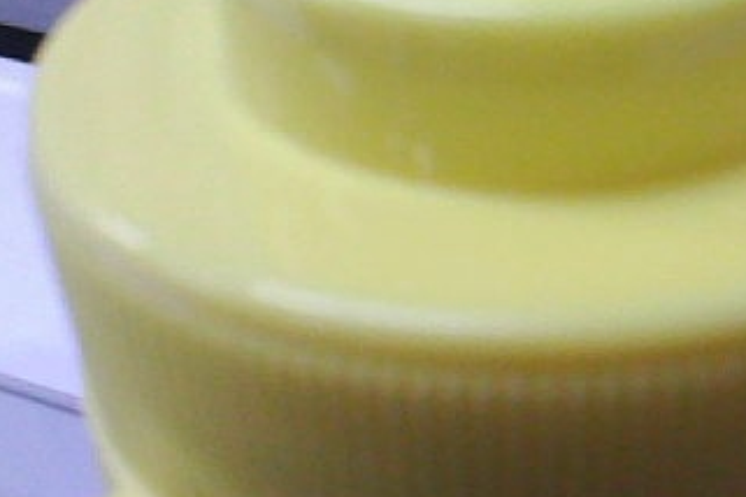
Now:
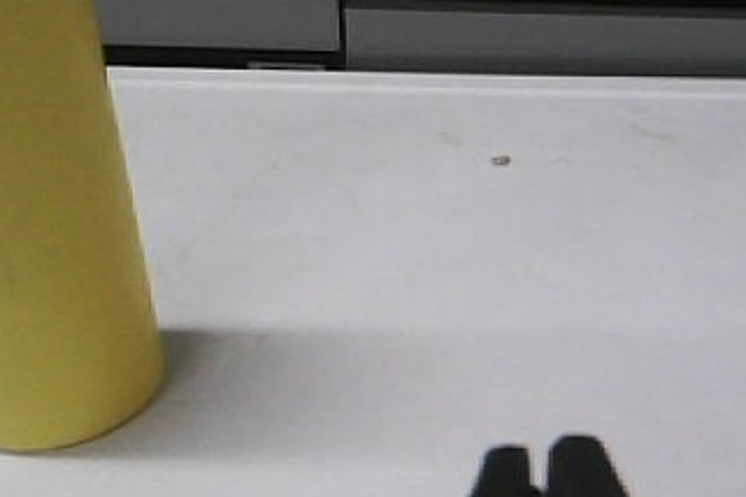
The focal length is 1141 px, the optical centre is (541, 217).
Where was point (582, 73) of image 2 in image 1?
out of view
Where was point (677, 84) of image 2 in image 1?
out of view
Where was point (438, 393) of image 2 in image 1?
out of view
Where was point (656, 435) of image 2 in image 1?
out of view
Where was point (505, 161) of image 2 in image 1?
out of view
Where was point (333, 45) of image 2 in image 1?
out of view
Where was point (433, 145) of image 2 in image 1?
out of view
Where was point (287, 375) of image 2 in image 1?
out of view
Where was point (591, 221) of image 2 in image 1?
out of view
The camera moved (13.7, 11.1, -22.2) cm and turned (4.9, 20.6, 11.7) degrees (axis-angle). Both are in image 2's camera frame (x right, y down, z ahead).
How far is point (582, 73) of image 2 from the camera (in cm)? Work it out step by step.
In image 1: out of view, so can't triangulate
Estimated depth ≈ 59.3 cm
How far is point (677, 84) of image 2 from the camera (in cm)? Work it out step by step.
In image 1: out of view, so can't triangulate
Estimated depth ≈ 57.6 cm
